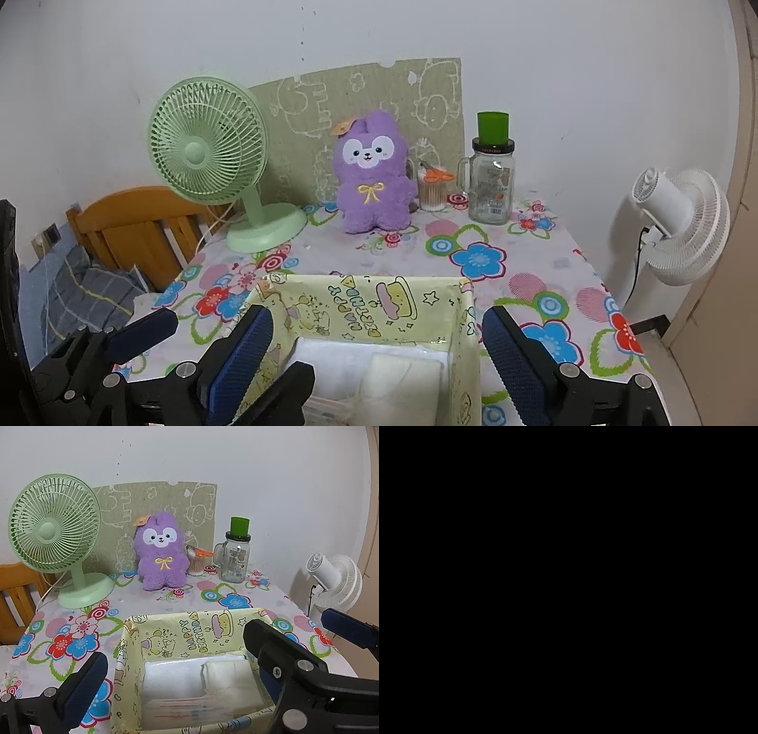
### Which is the more distant of the pale yellow cartoon-patterned box at (196, 631) and the point at (48, 690)?
pale yellow cartoon-patterned box at (196, 631)

### Which is the more distant of the point at (207, 713) and the point at (258, 469)?
point at (258, 469)

### Which is the more distant of the point at (305, 507) and the point at (69, 725)?
point at (305, 507)

